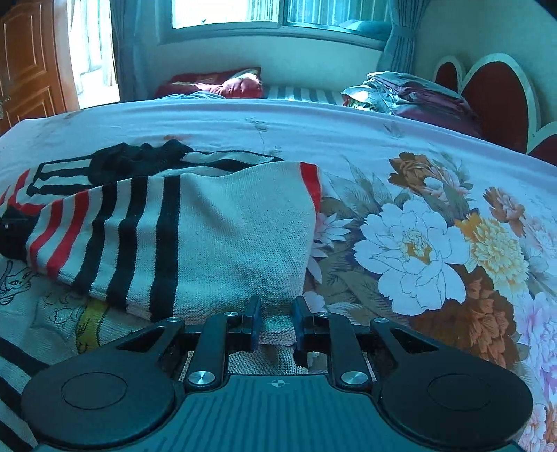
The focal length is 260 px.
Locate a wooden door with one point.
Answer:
[27,66]

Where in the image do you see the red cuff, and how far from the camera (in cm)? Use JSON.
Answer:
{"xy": [311, 184], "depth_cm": 26.1}

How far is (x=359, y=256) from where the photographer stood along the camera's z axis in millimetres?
215

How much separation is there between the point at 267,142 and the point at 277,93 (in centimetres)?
136.9

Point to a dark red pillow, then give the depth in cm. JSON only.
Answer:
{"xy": [226, 83], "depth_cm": 127.9}

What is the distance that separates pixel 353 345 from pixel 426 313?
14.5 centimetres

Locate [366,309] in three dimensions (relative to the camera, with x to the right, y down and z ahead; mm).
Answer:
(65, 51, 180)

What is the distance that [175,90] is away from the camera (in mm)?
1211

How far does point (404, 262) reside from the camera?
0.213 m

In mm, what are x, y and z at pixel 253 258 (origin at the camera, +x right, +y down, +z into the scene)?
(-19, 14, 191)

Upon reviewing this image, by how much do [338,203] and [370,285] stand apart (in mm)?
102

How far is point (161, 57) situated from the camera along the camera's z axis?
1445 millimetres

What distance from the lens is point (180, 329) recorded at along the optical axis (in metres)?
0.081

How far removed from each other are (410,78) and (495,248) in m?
1.075

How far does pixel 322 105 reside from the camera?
0.456 metres

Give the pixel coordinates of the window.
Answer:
[278, 13]

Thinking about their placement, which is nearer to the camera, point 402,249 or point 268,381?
point 268,381

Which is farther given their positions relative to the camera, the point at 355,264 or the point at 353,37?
the point at 353,37

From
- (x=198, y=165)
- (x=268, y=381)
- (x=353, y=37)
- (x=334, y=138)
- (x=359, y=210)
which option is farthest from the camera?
(x=353, y=37)

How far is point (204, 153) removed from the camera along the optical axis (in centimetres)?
31.3

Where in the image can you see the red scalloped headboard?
(494, 101)

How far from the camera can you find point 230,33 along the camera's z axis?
137.3cm
